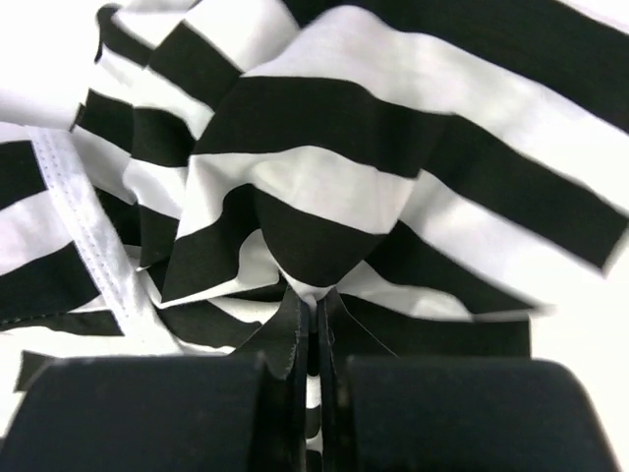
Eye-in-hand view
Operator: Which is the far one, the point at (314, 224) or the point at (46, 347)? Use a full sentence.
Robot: For the point at (314, 224) versus the point at (46, 347), the deeper object is the point at (46, 347).
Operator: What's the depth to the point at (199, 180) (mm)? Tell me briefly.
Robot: From the lens, the point at (199, 180) is about 120mm away.
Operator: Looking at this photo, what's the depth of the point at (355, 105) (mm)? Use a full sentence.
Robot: The point at (355, 105) has a depth from the camera of 111mm.
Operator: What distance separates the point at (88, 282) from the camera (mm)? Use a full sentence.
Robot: From the look of it, the point at (88, 282) is 142mm from the camera.
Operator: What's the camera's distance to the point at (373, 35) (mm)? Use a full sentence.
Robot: The z-distance from the camera to the point at (373, 35) is 112mm.
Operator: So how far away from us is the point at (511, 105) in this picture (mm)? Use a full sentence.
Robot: The distance between the lens and the point at (511, 105) is 123mm.
